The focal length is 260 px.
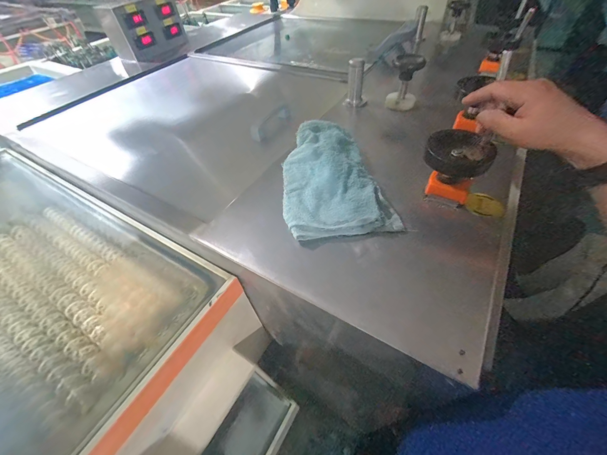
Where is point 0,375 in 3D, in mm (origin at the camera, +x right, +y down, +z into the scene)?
(-597, 291, 510)

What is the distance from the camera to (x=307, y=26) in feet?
4.152

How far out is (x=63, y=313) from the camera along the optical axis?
582mm

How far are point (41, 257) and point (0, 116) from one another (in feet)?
3.425

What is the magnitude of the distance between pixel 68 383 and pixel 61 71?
2.511 metres

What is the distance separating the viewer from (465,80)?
1.744 ft

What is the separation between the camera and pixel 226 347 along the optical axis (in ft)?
1.700

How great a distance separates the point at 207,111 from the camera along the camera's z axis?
0.761m

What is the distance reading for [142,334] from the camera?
1.744 feet

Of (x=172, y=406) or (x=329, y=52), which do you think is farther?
(x=329, y=52)

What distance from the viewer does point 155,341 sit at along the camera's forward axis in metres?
0.497

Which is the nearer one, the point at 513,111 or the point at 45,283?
the point at 513,111

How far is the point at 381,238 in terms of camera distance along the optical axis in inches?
16.46

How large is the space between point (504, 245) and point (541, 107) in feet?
0.660

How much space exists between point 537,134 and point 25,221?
3.927 ft

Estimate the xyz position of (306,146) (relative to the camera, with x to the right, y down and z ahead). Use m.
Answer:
(0.005, -0.158, 0.505)

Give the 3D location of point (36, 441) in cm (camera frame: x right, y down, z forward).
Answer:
(-45.1, 36.1, 43.6)

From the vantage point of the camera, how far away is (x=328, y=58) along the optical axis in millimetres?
1290

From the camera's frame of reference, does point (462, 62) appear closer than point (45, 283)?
No

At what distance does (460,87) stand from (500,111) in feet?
0.772

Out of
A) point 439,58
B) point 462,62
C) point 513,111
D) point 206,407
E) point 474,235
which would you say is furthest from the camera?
point 439,58

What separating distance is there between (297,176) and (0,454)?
0.680 meters

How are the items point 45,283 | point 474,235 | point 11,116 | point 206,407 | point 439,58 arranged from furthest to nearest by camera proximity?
point 11,116 > point 439,58 > point 45,283 > point 206,407 > point 474,235
